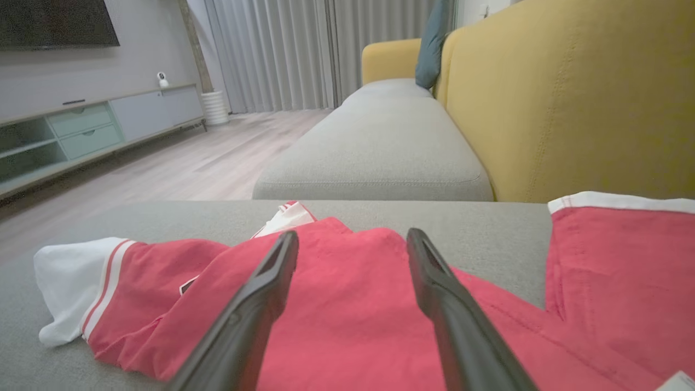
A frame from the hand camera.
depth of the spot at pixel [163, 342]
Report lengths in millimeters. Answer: It's about 178 millimeters away.
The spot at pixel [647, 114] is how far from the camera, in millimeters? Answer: 380 millimeters from the camera.
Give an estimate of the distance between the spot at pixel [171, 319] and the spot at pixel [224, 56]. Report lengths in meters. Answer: Roughly 4.29 meters.
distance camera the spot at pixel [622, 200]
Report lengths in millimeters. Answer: Approximately 215 millimeters.
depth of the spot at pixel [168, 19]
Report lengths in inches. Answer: About 116 inches.
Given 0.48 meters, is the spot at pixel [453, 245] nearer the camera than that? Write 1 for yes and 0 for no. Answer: 1
